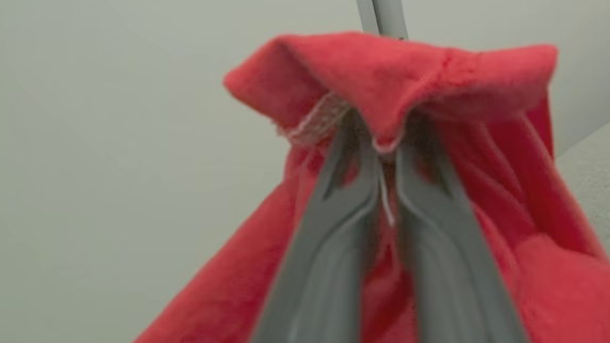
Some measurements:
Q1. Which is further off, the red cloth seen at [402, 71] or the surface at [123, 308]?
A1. The surface at [123, 308].

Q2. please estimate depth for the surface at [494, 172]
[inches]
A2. 3.8 inches.

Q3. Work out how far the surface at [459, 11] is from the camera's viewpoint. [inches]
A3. 30.8 inches.

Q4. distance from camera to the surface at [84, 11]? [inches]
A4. 21.4 inches.

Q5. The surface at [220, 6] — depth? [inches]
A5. 23.8 inches.

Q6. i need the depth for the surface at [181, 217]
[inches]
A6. 25.6 inches.

